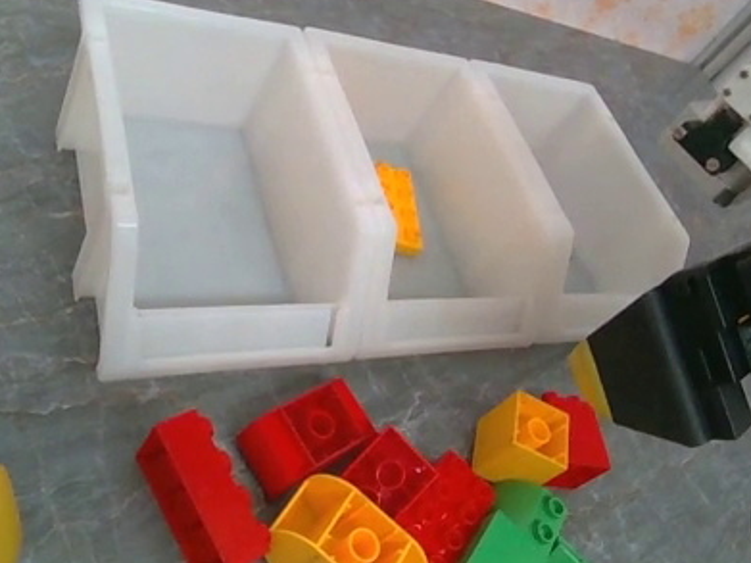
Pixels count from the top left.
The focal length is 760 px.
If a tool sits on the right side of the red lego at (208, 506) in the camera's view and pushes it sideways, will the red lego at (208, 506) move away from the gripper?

yes

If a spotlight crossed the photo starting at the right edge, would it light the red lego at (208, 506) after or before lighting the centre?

after

